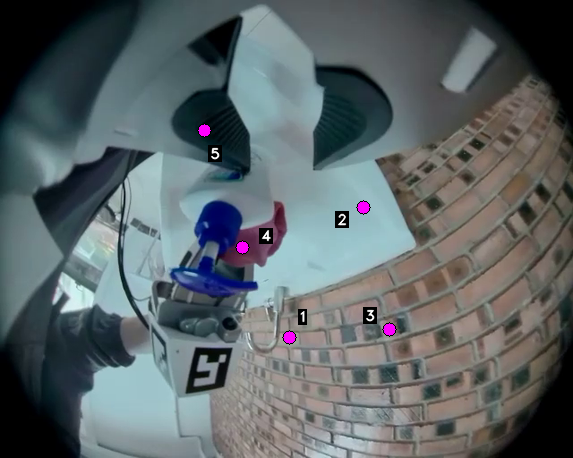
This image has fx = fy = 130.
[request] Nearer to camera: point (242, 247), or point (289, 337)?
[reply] Point (242, 247).
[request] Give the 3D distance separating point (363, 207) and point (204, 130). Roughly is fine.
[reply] 0.28 metres.
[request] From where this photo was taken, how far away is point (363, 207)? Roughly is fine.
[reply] 0.25 metres.
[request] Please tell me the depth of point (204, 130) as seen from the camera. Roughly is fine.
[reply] 0.05 metres.
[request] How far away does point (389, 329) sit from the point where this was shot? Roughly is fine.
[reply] 0.24 metres.
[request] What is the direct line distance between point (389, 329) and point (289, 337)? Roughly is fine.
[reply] 0.39 metres.
